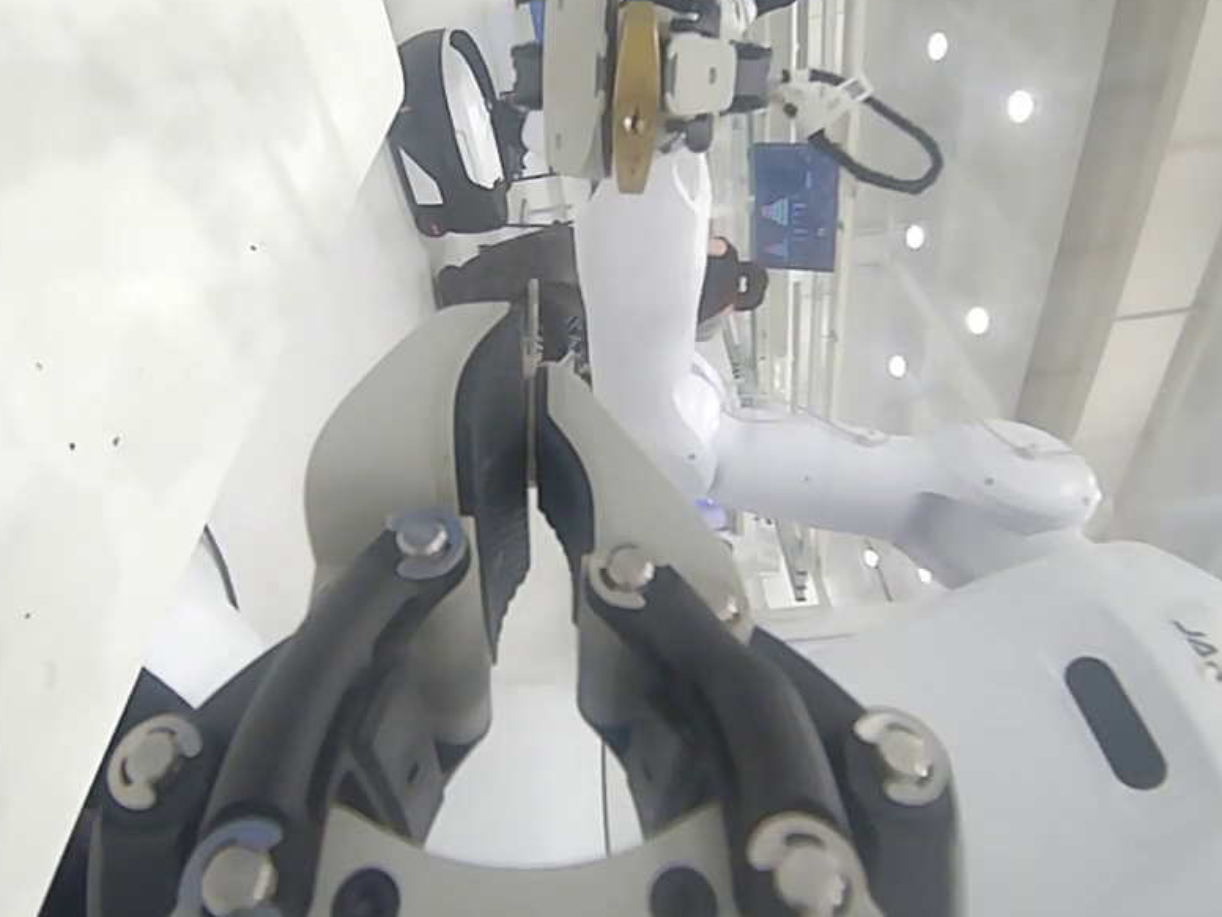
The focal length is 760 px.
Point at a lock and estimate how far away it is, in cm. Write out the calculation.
Location: (635, 106)
Edge pixels: (634, 5), (638, 191)
Apparent size = √((638 - 634)² + (191 - 5)²) = 186 px
Physical size ≈ 5.0 cm
Distance = focal length × physical size / apparent size = 760 × 5.0 / 186 = 20.4 cm
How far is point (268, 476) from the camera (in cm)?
165.5
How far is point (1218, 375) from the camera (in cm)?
420.7
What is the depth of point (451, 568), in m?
0.089
